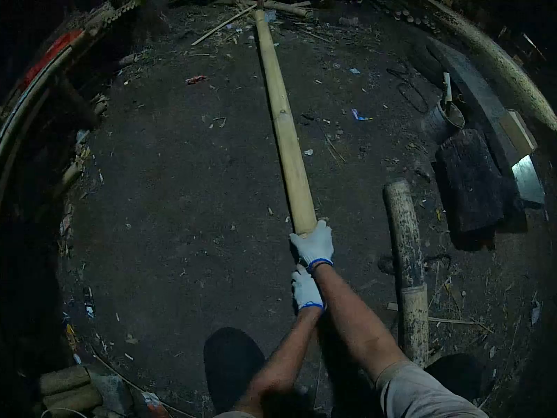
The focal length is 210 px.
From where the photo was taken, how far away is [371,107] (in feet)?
2.877

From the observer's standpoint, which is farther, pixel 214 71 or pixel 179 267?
pixel 214 71

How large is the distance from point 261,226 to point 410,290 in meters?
0.520

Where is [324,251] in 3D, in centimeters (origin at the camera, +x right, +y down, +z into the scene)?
(12.1, 11.3, 55.0)

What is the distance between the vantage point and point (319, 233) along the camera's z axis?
59.5 centimetres

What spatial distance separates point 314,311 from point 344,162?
0.555m

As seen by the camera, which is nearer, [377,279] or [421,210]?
[377,279]

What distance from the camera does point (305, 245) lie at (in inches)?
22.73

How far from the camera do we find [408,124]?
0.855 metres

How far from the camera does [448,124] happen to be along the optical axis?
685 millimetres

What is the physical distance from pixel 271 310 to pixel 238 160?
0.508m

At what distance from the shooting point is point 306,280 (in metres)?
0.542

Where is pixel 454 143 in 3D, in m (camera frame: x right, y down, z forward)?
(0.673, -0.263, 0.591)

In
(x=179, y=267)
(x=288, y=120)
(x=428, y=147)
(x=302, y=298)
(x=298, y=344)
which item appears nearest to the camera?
(x=298, y=344)

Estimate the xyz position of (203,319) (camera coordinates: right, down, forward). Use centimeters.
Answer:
(-23.5, 33.3, 56.2)

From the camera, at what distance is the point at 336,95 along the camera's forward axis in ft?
2.926

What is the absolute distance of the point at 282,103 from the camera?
28.20 inches

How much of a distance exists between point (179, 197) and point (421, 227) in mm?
908

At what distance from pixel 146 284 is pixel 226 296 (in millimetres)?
285

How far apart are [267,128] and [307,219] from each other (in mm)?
394

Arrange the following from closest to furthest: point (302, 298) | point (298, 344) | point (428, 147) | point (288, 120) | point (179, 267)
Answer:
point (298, 344)
point (302, 298)
point (179, 267)
point (288, 120)
point (428, 147)

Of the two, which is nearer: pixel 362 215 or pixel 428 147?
pixel 362 215

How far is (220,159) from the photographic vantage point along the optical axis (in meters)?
0.724
